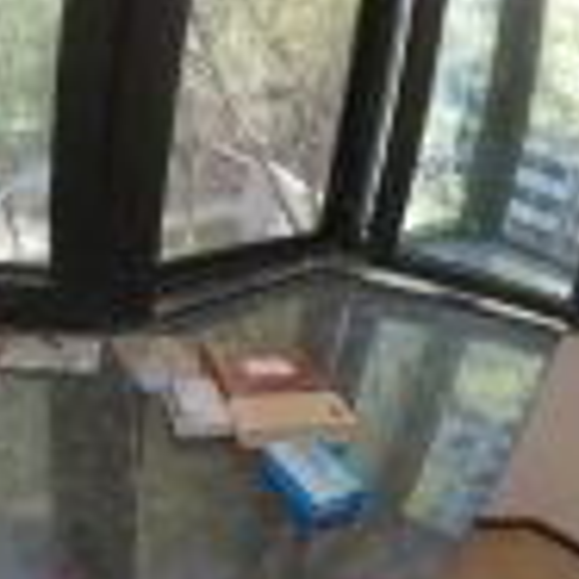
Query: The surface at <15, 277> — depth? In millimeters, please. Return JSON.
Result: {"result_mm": 753}
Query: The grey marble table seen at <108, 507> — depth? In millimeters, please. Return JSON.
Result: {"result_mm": 479}
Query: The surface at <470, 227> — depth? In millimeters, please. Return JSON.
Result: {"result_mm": 1362}
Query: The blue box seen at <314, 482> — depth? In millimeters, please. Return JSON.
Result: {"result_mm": 544}
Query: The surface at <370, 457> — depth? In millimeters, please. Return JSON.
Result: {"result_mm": 652}
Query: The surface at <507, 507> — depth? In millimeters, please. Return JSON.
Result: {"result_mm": 1834}
